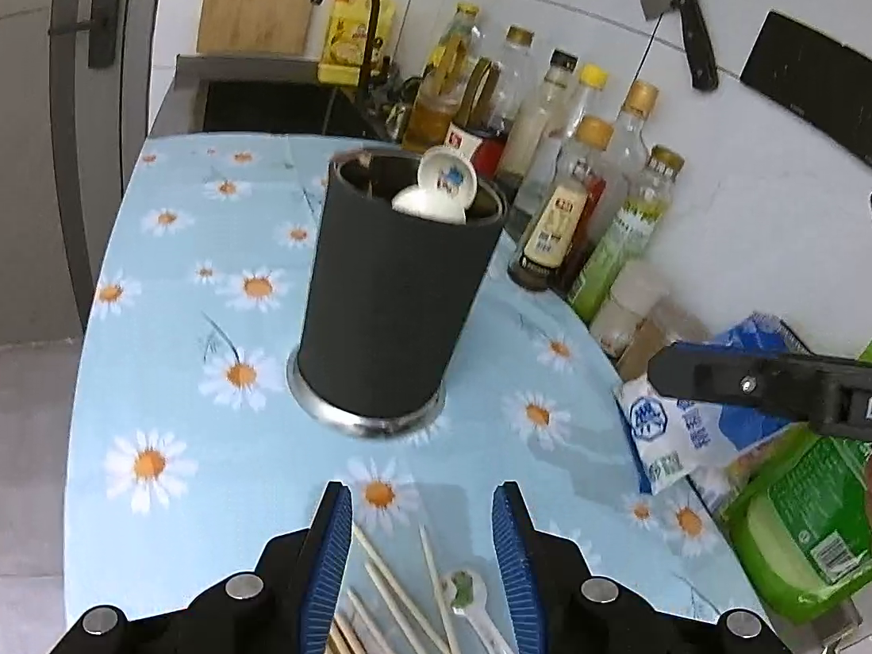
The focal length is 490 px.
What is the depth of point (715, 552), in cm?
33.5
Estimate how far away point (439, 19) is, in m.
0.837
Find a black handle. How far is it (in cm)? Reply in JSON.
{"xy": [698, 47], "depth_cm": 34.9}
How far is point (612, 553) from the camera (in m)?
0.315
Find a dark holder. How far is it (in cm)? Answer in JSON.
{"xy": [393, 282], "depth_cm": 25.4}
